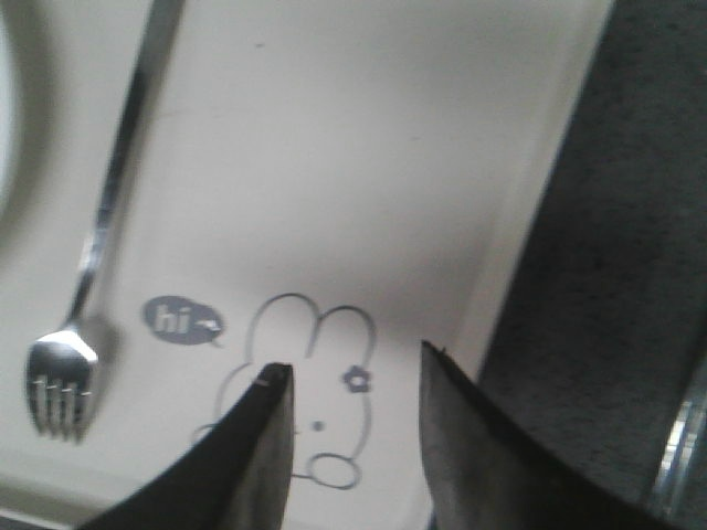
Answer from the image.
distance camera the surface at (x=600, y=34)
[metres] 0.200 m from the camera.
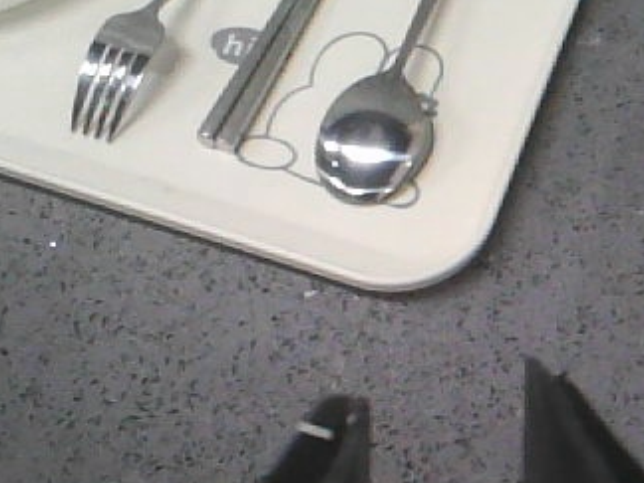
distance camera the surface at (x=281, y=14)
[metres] 0.377 m from the camera.
